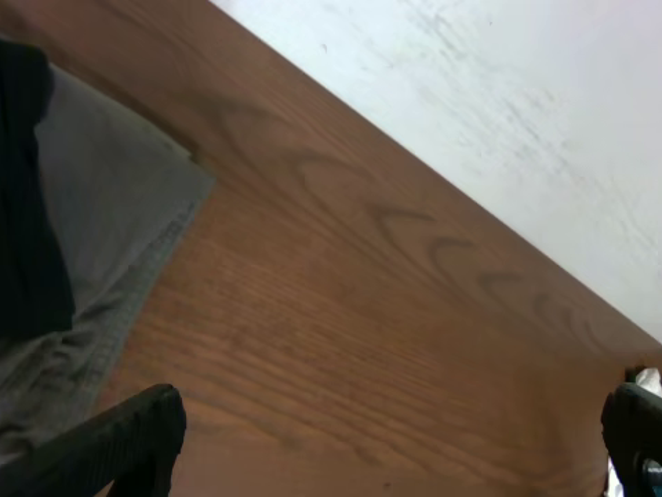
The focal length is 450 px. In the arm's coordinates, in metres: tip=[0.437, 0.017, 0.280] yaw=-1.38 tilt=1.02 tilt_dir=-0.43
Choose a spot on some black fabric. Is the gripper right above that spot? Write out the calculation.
Black fabric: at (11, 287)
Going straight down, the gripper lands at: (104, 392)
Offset right in the image ≈ -0.058 m
Offset up in the image ≈ 0.051 m
Image right, in the arm's axes = (cos(yaw), sin(yaw)) = (cos(-1.38), sin(-1.38)) = (0.190, -0.982)
Image up, in the arm's axes = (-sin(yaw), cos(yaw)) = (0.982, 0.190)
Move = offset right × image right + offset up × image up = -0.058 × (0.190, -0.982) + 0.051 × (0.982, 0.190) = (0.039, 0.067) m
Goal = tip + move = (0.437, 0.017) + (0.039, 0.067) = (0.476, 0.084) m
Distance to move = √(0.039² + 0.067²) = 0.078 m
Lined up (within 0.02 m)? 0.078 ≥ 0.02, so no
